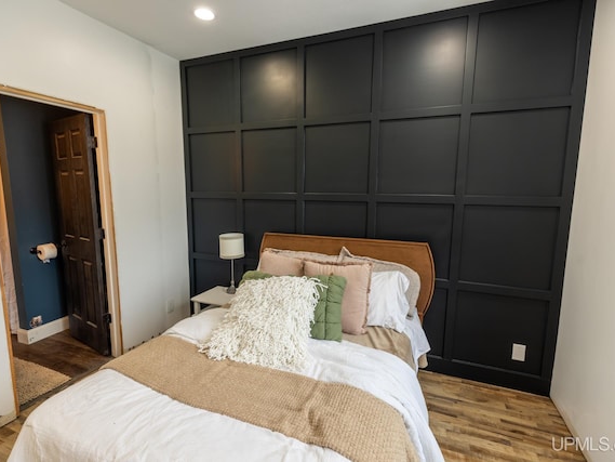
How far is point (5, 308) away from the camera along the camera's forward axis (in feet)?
6.61

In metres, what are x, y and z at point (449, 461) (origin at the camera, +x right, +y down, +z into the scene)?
(0.79, 1.28, 1.76)

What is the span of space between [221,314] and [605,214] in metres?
2.33

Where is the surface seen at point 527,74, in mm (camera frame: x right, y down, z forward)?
(1491, -1060, 2149)

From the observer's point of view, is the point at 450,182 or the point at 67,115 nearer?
the point at 450,182

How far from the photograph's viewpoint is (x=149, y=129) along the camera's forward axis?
2.96 meters

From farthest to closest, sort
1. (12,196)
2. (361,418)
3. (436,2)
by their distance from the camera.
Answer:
(12,196), (436,2), (361,418)

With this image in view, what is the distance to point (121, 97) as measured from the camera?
269 centimetres

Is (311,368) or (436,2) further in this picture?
(436,2)

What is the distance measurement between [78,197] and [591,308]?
3876mm

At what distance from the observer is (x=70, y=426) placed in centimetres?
115

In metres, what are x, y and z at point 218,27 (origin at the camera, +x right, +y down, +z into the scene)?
(-0.71, -1.63, 2.53)

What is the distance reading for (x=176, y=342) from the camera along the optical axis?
1752 mm

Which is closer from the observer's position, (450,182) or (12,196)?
(450,182)

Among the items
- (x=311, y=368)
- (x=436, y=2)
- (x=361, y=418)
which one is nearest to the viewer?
(x=361, y=418)

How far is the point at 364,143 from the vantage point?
2.61 m

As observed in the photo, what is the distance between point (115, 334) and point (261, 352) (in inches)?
75.9

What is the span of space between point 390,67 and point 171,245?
103 inches

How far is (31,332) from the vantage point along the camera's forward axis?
3074 mm

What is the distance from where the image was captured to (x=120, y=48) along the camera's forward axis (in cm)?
264

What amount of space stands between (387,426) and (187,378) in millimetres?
884

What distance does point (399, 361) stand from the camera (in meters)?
1.63

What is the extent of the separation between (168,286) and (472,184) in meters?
2.96
